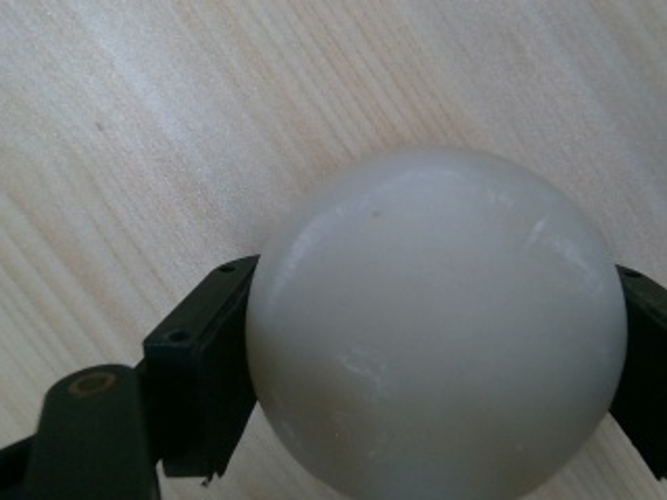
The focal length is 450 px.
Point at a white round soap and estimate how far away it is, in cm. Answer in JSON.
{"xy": [436, 334], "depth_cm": 7.1}
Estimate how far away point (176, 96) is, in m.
0.100
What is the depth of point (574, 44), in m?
0.097
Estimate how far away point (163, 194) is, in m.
0.104
